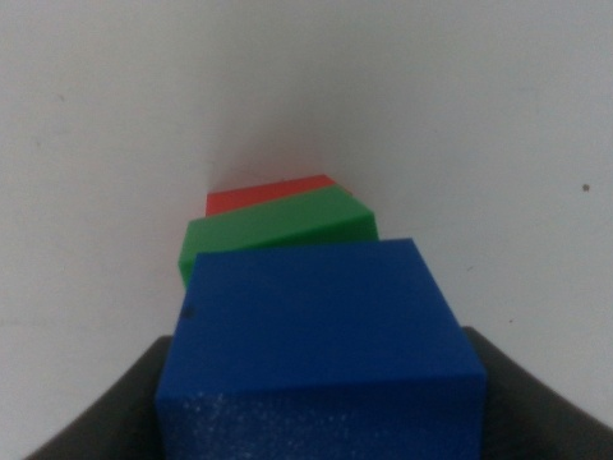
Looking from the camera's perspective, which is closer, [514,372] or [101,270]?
[514,372]

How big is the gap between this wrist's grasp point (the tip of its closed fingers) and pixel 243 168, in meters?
0.122

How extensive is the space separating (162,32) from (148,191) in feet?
0.191

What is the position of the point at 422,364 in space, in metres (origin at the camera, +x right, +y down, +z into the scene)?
(0.019, 0.022, 0.093)

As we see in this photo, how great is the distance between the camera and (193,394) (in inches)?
3.42

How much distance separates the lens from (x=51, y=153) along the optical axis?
213 millimetres

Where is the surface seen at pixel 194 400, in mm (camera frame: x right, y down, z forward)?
(-17, 25, 87)

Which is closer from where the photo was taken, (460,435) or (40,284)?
(460,435)

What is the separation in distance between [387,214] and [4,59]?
15.3cm

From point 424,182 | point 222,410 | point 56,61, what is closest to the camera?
point 222,410

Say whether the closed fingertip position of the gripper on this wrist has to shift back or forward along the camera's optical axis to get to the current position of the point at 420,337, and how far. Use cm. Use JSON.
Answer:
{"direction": "back", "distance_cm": 1.9}

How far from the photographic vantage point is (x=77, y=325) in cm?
22.8

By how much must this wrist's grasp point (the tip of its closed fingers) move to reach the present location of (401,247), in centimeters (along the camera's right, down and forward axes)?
(1.9, -2.5, 2.4)

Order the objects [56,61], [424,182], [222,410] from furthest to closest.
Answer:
[424,182] > [56,61] > [222,410]

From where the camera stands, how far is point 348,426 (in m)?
0.088

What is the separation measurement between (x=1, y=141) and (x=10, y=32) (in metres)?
0.038

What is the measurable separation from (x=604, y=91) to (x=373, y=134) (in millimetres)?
99

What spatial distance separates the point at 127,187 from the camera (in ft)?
0.720

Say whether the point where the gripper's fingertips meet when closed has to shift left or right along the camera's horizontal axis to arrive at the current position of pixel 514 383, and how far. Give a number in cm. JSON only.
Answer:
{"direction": "right", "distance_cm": 2.8}

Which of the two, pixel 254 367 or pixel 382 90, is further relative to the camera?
pixel 382 90

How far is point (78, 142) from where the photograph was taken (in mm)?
214

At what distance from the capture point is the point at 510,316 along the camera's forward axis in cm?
25.4

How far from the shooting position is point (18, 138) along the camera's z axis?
0.692 feet

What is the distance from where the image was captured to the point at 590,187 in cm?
24.7

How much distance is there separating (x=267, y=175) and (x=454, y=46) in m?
0.089

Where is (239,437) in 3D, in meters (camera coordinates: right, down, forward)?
(-0.010, 0.031, 0.087)

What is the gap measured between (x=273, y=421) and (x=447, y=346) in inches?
1.29
